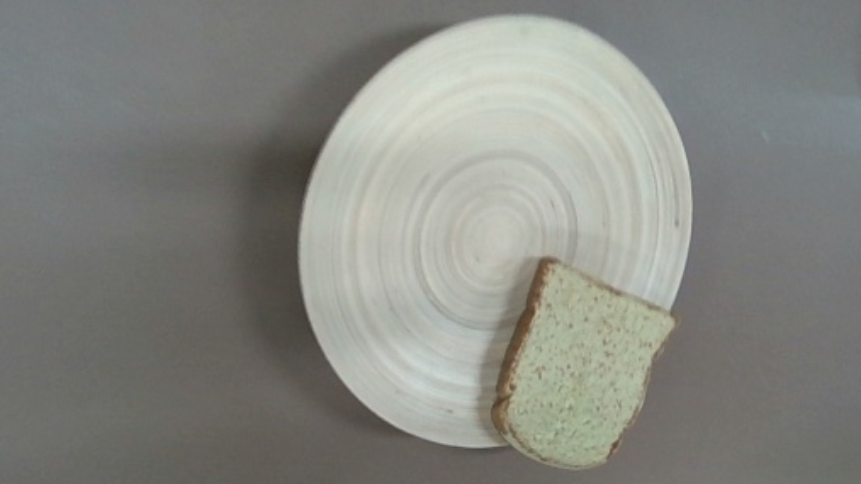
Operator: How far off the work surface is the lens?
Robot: It's 43.0 centimetres up.
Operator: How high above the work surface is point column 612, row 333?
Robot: Its height is 4.6 centimetres.
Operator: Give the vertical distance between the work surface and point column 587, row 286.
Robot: It's 3.4 centimetres up.
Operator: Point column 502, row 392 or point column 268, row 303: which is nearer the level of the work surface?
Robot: Point column 268, row 303 is lower.
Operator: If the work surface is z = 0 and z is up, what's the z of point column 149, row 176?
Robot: It's 0.0 centimetres up.
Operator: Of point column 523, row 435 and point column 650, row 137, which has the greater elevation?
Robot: It's point column 523, row 435.
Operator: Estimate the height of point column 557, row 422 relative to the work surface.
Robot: It's 5.1 centimetres up.
